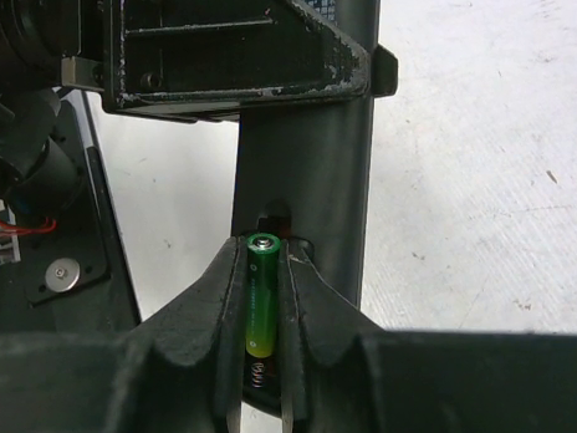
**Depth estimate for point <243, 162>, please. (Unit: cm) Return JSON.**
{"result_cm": 17.3}

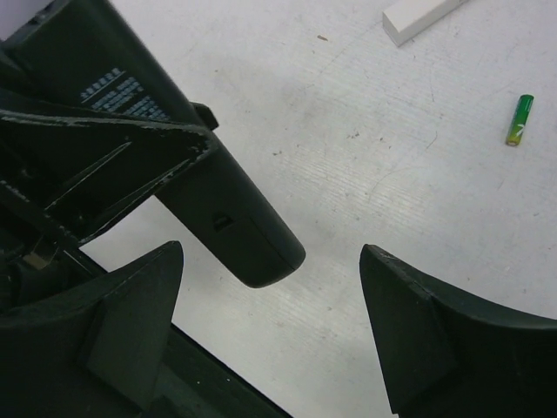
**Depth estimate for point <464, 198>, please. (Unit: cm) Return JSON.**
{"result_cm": 29.9}

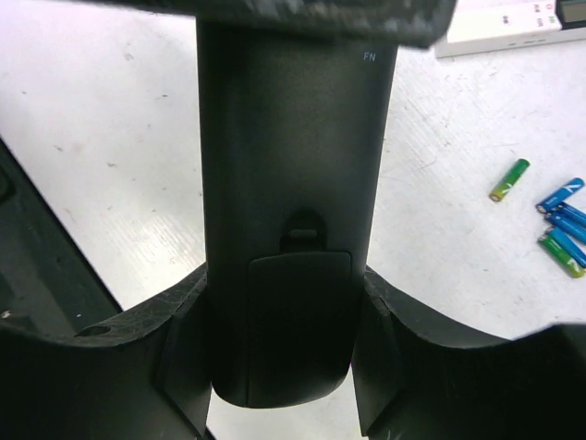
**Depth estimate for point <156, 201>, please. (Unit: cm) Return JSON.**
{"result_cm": 32.2}

